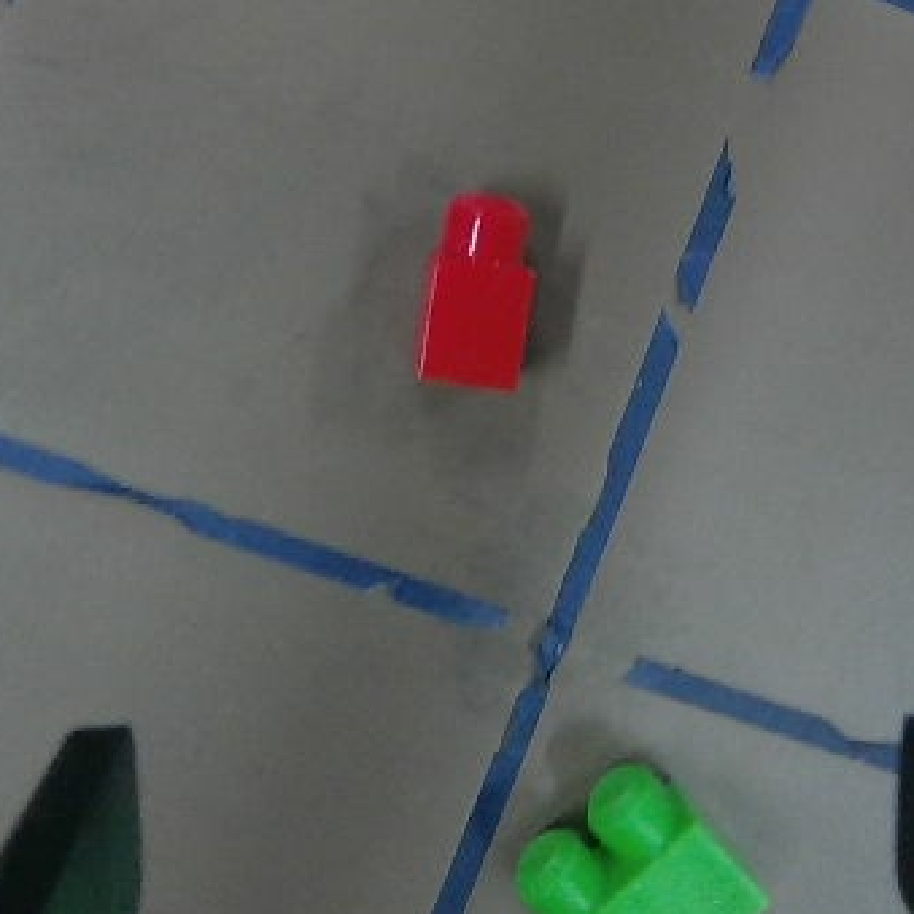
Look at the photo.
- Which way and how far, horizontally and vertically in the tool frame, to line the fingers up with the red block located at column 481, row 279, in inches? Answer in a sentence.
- Move the gripper 0.2 in to the right and 1.7 in up.
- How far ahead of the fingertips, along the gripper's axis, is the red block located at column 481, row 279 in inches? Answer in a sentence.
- That'd be 8.7 in.
